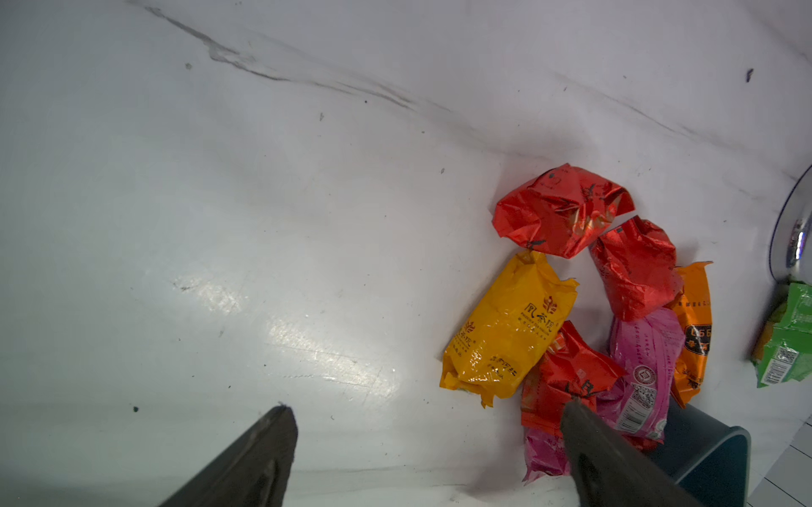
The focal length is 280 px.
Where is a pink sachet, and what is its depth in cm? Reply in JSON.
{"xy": [647, 342], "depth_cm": 24.1}
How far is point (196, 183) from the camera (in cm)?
13.7
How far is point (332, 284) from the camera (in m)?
0.172
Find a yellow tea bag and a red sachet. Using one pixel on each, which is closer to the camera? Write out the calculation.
Yellow tea bag: at (508, 331), depth: about 19.2 cm
Red sachet: at (554, 215), depth: about 16.8 cm
Comparison: 16.8 < 19.2
Closer to the camera: red sachet
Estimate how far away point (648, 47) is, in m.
0.201
